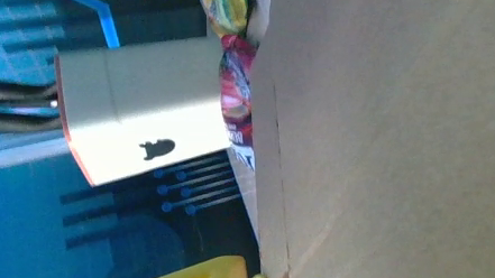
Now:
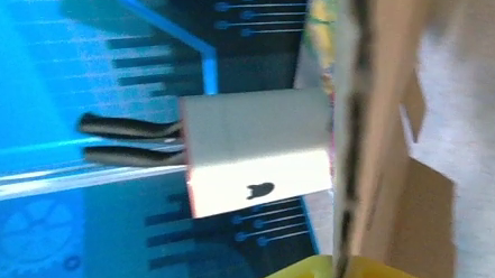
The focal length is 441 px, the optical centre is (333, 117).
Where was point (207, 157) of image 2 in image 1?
[85, 116]
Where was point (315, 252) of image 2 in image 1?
[247, 215]
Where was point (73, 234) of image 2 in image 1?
out of view
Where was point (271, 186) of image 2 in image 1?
[170, 143]
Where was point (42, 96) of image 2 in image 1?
out of view
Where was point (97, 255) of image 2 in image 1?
[6, 240]
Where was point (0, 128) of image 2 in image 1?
out of view
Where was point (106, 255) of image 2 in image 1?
[16, 239]
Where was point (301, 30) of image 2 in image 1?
out of view
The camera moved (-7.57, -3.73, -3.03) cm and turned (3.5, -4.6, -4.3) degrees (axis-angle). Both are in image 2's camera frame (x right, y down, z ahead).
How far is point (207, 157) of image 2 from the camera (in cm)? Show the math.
Same point in image 1: (85, 116)
Lens distortion: small
Corrected for the turn = (85, 116) rotated by (-3.5, 4.6, 4.3) degrees = (129, 126)
Shift in x = 129 − 207 = -78 px
Pixels from centre = 129 − 333 = -204 px
Depth = (focal length × move right − pixels from centre × move ahead) / shift = (441 × (-7.57) − (-204) × (-3.03)) / (-78) = (-3338.37 − 618.12) / (-78) = -3956.49 / (-78) = 50.7 cm
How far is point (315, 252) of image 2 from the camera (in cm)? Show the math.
Same point in image 1: (247, 215)
Lens distortion: small
Corrected for the turn = (247, 215) rotated by (-3.5, 4.6, 4.3) degrees = (274, 237)
Shift in x = 274 − 315 = -41 px
Pixels from centre = 274 − 333 = -59 px
Depth = (focal length × move right − pixels from centre × move ahead) / shift = (441 × (-7.57) − (-59) × (-3.03)) / (-41) = (-3338.37 − 178.77) / (-41) = -3517.14 / (-41) = 85.8 cm
